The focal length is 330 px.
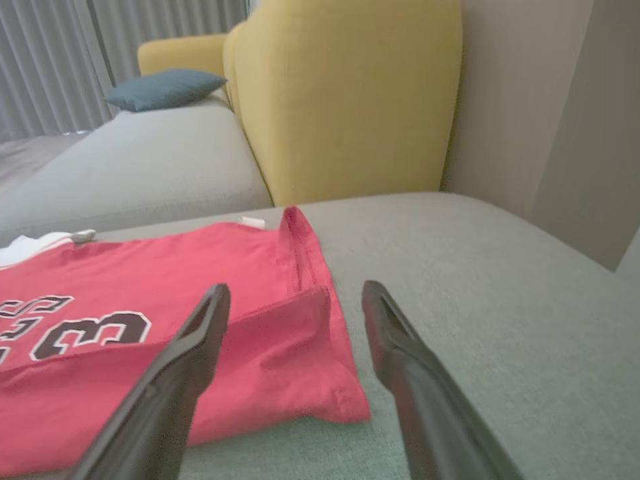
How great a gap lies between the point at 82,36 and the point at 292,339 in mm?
3862

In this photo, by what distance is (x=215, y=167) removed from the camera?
2.240 ft

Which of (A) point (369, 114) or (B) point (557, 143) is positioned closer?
(B) point (557, 143)

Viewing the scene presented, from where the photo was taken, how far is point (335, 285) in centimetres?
28.3

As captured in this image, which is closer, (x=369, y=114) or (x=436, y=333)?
(x=436, y=333)

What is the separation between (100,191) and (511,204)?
0.698 meters

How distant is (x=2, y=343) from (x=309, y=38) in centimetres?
49.4

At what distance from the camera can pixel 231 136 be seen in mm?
961

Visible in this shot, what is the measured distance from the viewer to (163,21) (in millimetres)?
2992

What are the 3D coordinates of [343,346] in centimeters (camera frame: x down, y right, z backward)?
(7.2, 1.6, -22.1)

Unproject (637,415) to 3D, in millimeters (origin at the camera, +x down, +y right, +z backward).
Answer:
(102, 185, -190)

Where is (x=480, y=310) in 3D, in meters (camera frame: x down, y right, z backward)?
(0.055, 0.124, -0.261)

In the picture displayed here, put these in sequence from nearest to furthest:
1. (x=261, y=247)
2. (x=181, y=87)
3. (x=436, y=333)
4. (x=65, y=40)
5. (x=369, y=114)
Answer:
(x=436, y=333) < (x=261, y=247) < (x=369, y=114) < (x=181, y=87) < (x=65, y=40)

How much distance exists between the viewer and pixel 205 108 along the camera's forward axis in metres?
1.401

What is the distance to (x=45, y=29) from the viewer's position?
2723 mm

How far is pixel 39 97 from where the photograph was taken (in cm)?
291.0

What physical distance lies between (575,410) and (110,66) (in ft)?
12.921

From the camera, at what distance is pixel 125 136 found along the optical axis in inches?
36.79

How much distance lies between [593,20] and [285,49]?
36.7cm

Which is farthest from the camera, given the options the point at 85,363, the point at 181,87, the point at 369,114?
the point at 181,87

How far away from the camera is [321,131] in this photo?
20.97 inches

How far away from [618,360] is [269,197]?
577mm

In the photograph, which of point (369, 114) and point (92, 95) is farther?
point (92, 95)
